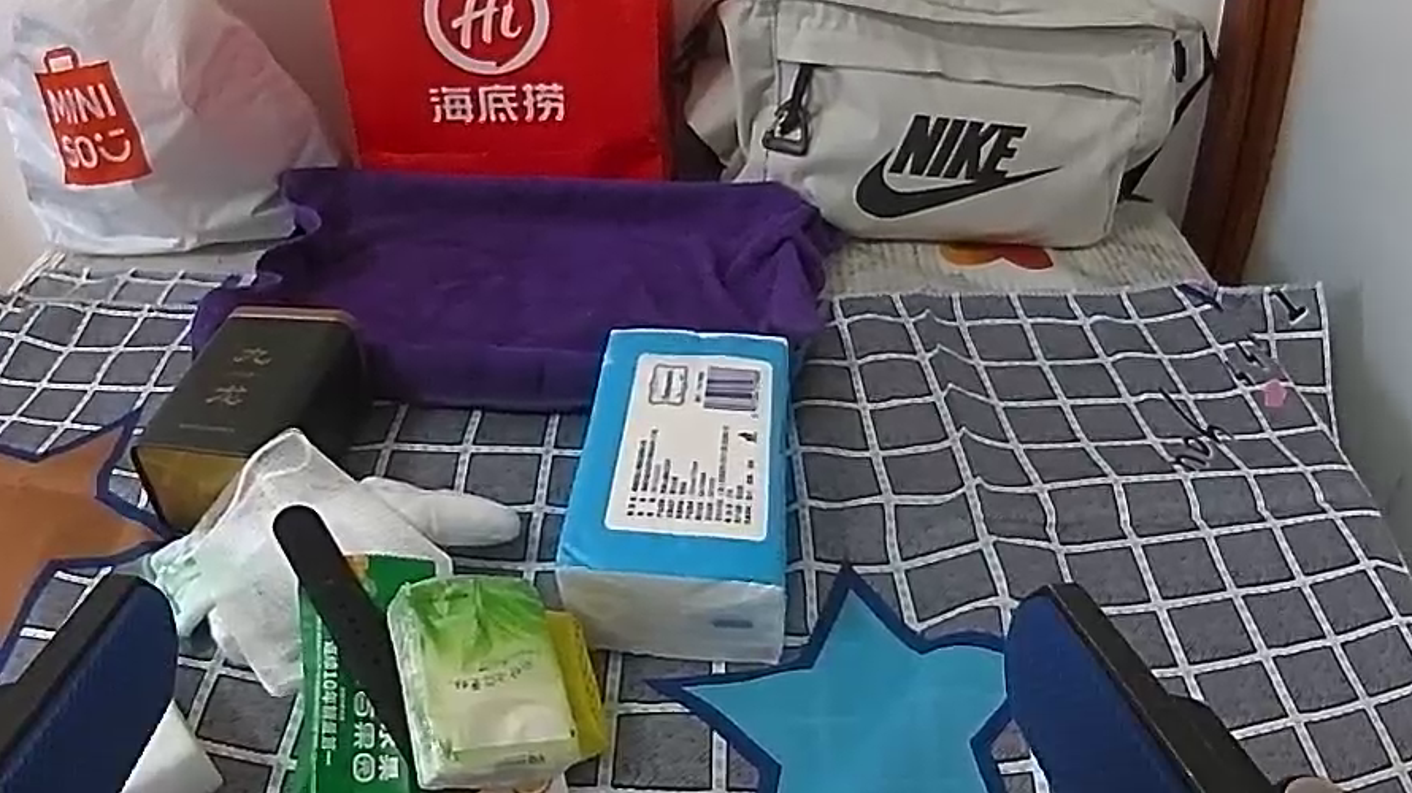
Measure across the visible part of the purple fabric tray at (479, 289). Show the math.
True span ≈ 34.6 cm
Edges: (246, 283), (817, 303)
Apparent span = √((817 - 246)² + (303 - 283)²) = 571 px
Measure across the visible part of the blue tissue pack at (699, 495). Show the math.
True span ≈ 8.8 cm
Edges: (573, 489), (787, 500)
Apparent span = √((787 - 573)² + (500 - 489)²) = 214 px
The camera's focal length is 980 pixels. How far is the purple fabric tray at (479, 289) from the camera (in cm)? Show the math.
Distance from the camera = focal length · true span / apparent span = 980 · 34.6 / 571 = 59.4 cm
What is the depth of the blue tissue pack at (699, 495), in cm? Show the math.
Distance from the camera = focal length · true span / apparent span = 980 · 8.8 / 214 = 40.3 cm
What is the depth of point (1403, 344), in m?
0.51
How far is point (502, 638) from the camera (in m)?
0.34
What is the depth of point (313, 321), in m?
0.51
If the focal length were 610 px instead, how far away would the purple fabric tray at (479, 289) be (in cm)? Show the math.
Distance from the camera = focal length · true span / apparent span = 610 · 34.6 / 571 = 37.0 cm
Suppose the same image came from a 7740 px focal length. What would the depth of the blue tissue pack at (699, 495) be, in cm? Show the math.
Distance from the camera = focal length · true span / apparent span = 7740 · 8.8 / 214 = 318.3 cm
